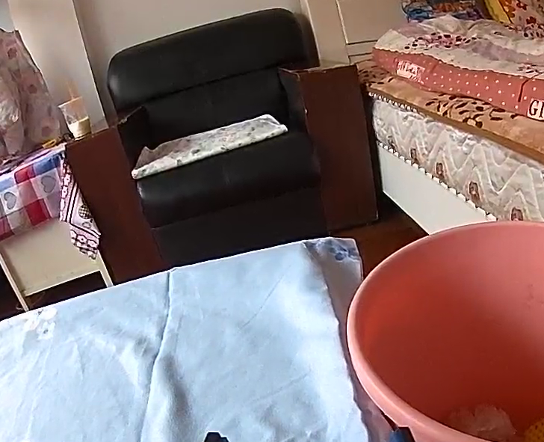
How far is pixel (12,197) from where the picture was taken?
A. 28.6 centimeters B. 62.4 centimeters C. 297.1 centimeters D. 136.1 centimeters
D
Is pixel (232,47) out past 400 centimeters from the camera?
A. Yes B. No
B
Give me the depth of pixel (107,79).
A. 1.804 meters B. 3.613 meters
A
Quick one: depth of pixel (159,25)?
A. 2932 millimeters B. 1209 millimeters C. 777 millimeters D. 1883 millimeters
D
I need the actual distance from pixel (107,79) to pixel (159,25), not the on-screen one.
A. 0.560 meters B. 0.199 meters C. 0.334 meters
C
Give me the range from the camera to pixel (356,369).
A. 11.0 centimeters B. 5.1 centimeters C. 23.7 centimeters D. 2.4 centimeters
C
